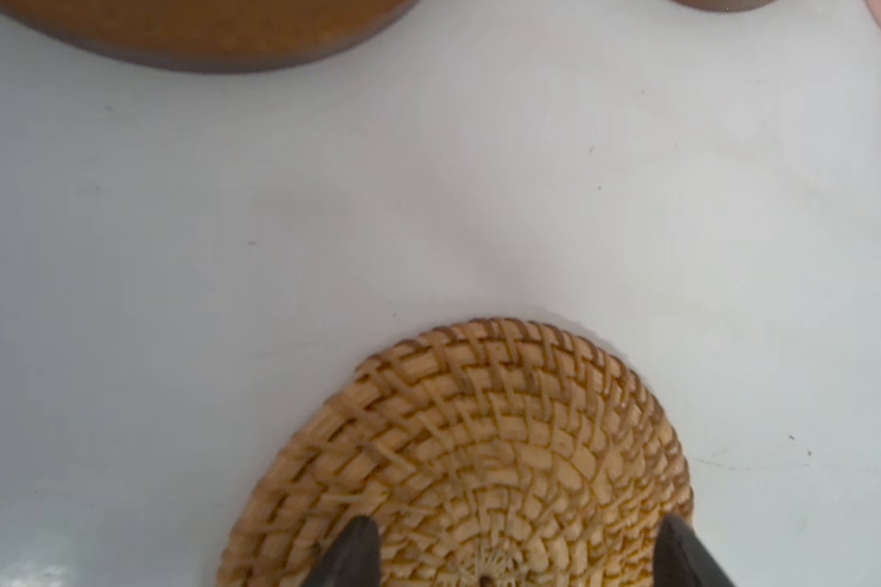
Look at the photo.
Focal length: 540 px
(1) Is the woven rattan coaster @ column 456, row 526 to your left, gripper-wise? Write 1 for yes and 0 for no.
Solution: 1
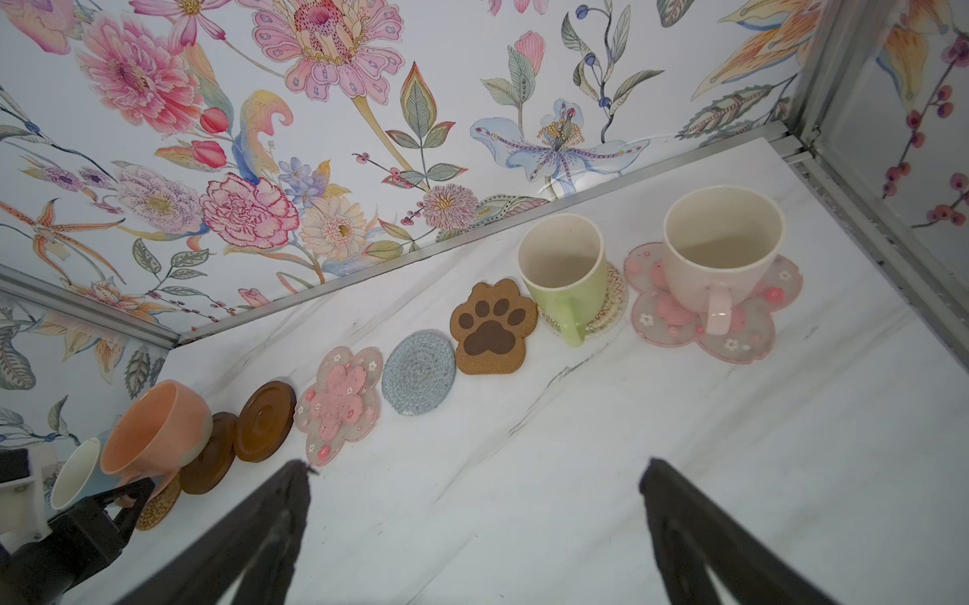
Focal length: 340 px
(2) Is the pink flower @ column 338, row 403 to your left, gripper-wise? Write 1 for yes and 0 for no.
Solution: 1
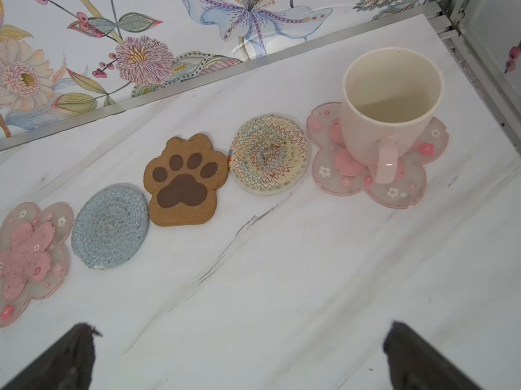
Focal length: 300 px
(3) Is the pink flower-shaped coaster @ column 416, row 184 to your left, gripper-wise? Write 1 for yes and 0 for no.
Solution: 0
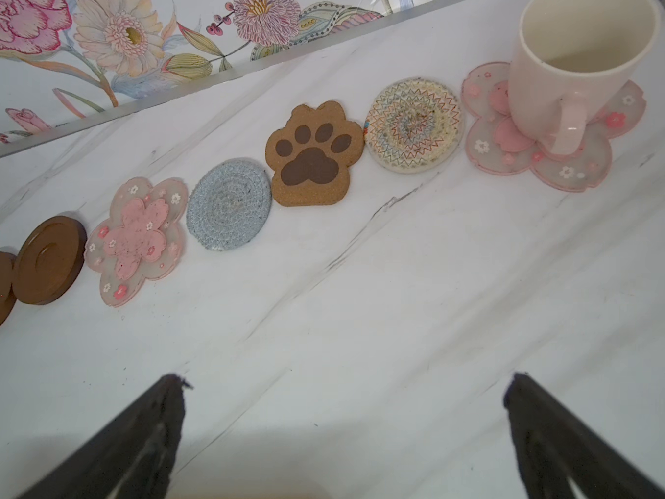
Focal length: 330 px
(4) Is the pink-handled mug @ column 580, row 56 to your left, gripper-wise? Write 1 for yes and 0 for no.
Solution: 0
